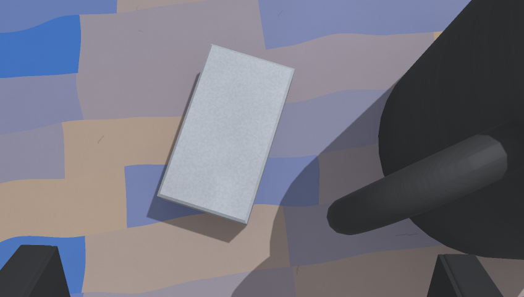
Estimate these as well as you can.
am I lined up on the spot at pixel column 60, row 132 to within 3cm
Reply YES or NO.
NO
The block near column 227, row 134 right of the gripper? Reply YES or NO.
NO
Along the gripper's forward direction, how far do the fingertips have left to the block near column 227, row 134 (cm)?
8.1
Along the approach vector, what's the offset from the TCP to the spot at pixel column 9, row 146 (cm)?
9.1
